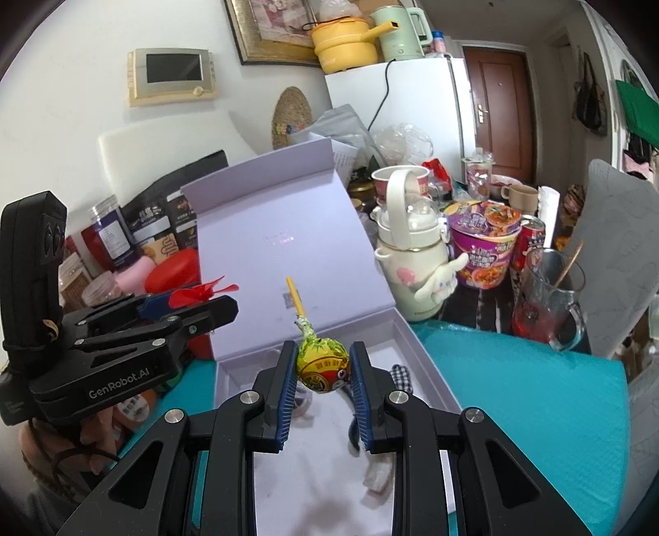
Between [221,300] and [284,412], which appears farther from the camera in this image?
[221,300]

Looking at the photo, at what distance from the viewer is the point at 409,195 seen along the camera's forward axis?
27.2 centimetres

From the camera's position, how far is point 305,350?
10.7 centimetres

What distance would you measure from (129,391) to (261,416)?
6.5 centimetres

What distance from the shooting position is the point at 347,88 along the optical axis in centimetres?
70.7

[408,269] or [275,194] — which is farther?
[275,194]

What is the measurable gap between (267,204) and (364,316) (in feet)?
0.655

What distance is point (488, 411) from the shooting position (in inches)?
7.68

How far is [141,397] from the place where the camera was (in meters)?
0.253

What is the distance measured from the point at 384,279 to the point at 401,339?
0.241ft

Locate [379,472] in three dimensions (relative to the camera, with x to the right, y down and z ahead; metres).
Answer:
(0.045, 0.151, 0.157)

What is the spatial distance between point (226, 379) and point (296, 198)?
0.252m

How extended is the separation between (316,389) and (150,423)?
32.4cm

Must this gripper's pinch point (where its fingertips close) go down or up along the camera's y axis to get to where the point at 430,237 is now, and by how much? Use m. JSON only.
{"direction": "up", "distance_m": 0.085}

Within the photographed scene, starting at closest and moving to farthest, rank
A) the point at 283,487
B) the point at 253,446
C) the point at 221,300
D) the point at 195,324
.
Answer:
1. the point at 253,446
2. the point at 195,324
3. the point at 221,300
4. the point at 283,487

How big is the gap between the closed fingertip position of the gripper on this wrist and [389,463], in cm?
12.5

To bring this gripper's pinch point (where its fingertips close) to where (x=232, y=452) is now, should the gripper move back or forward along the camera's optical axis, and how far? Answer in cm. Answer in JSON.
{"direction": "back", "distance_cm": 7.8}

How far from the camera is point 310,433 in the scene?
0.233 meters

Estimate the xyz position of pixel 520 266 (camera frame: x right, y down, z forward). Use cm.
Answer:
(34.3, -2.7, 34.6)

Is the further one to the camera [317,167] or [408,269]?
[317,167]

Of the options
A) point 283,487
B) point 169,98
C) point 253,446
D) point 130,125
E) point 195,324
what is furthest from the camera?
point 169,98

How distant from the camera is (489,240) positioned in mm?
288

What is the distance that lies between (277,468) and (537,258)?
0.372 meters

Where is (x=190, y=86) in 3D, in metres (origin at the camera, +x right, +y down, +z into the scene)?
(-0.304, -0.443, 0.390)

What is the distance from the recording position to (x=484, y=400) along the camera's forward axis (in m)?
0.206

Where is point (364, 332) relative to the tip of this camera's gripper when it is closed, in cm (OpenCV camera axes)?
(4.7, 2.3, 16.1)

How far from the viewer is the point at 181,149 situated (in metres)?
0.436
